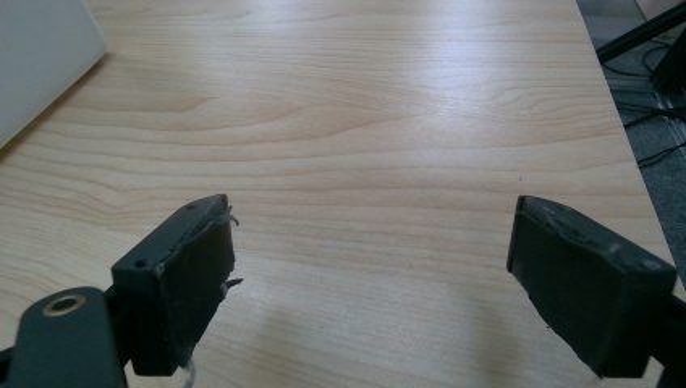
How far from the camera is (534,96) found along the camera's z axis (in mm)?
174

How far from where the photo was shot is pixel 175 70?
213 millimetres

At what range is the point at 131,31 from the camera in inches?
9.79

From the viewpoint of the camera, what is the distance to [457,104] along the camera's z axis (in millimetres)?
174

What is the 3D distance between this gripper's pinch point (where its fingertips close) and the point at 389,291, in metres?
0.028

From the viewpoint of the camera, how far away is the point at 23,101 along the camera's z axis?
18.1 centimetres

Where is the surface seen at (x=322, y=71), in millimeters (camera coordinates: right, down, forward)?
(-11, -70, 201)

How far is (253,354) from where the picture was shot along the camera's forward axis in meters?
0.110

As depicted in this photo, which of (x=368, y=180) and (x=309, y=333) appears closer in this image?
(x=309, y=333)

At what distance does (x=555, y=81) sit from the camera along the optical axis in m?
0.180

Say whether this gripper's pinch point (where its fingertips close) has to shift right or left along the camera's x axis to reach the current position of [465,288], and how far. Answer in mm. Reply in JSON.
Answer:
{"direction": "right", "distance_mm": 32}

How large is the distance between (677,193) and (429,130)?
90.4 centimetres

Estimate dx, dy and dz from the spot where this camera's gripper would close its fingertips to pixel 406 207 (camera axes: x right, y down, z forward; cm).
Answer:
(1.7, -0.1, 2.7)

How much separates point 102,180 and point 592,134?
22.2 centimetres

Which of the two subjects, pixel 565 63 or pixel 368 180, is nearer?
pixel 368 180

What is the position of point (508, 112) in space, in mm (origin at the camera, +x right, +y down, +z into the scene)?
(80, -39, 168)

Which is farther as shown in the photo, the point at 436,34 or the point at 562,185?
the point at 436,34

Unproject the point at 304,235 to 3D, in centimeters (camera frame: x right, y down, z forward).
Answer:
(-1.4, 1.6, 13.5)

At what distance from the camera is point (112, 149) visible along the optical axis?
0.172 metres

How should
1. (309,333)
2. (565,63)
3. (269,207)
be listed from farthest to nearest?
(565,63) > (269,207) > (309,333)

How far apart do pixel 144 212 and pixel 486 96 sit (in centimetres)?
16.8

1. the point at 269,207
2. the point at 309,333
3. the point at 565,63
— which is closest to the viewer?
the point at 309,333

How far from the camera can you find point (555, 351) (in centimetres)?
10.4

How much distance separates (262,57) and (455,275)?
0.171 meters

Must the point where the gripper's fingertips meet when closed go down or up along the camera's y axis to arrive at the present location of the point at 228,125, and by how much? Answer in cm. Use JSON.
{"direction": "up", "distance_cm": 4.1}

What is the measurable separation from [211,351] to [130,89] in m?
0.166

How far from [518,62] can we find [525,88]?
0.024 m
